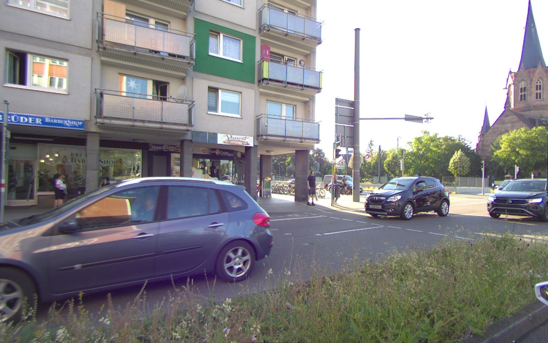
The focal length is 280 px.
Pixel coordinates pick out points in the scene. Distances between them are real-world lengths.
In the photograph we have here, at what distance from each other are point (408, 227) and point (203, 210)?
6798 millimetres

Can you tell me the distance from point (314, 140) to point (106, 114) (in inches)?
405

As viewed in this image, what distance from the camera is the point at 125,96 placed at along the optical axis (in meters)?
11.3

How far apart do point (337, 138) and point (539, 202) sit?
894cm

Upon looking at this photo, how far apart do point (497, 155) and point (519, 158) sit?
634 cm

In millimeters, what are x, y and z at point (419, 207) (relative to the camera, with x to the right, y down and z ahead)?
(5760, 1291, 11325)

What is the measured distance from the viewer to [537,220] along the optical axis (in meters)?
9.80

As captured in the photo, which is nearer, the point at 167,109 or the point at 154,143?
the point at 167,109

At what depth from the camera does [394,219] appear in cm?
1028

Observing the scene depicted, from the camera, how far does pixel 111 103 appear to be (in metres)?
11.1

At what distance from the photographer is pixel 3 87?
32.8 feet

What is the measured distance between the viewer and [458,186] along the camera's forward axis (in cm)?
3123

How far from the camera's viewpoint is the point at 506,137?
71.3 m

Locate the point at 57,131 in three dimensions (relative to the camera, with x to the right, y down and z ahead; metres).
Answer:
(-9.52, -1.76, 12.25)

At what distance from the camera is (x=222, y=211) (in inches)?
175

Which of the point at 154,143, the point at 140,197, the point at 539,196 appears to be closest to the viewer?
the point at 140,197

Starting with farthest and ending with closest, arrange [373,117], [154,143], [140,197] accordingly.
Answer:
[373,117]
[154,143]
[140,197]

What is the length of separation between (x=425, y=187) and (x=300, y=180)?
292 inches

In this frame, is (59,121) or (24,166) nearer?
(59,121)

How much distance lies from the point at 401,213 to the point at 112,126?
1267 centimetres

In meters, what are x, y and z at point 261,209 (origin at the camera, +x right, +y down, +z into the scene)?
(-0.23, 0.54, 4.39)

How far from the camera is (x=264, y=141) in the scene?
1560 centimetres

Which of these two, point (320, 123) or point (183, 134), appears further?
point (320, 123)
